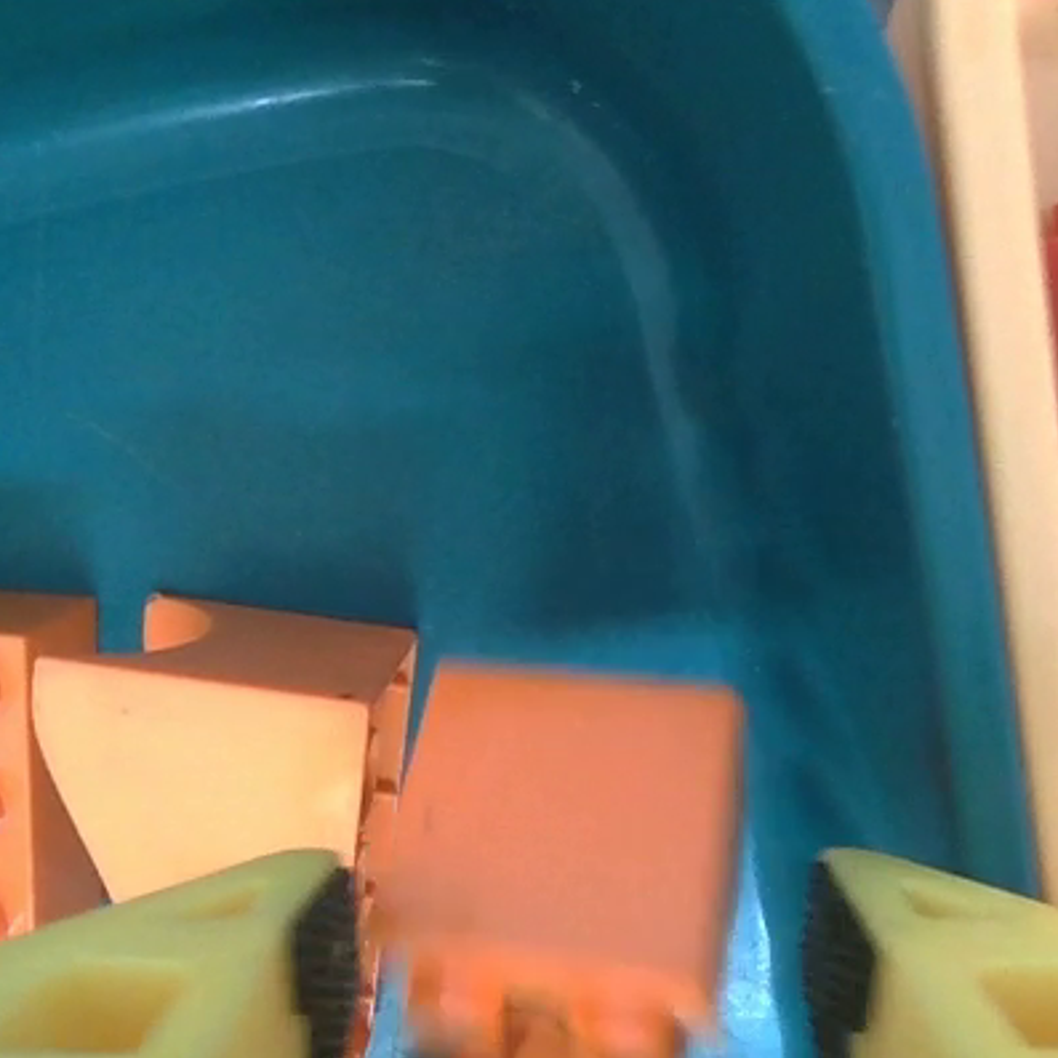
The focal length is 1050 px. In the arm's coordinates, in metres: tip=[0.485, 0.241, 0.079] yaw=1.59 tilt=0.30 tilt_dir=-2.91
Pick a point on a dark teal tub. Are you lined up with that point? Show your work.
Dark teal tub: at (427, 249)
Spot straight below the gripper: (585, 877)
Gap right in the picture ≈ -0.023 m
Gap up in the picture ≈ 0.060 m
Picture right, in the arm's axes = (cos(yaw), sin(yaw)) = (cos(1.59), sin(1.59)) = (-0.019, 1.000)
Picture up, in the arm's axes = (-sin(yaw), cos(yaw)) = (-1.000, -0.019)
Move = gap right * picture right + gap up * picture up = -0.023 * (-0.019, 1.000) + 0.060 * (-1.000, -0.019) = (-0.060, -0.024) m
Target = tip + move = (0.485, 0.241) + (-0.060, -0.024) = (0.425, 0.217) m
Distance to move = sqrt((-0.060)^2 + (-0.024)^2) = 0.065 m
Lined up (within 0.02 m)? 0.065 >= 0.02, so no
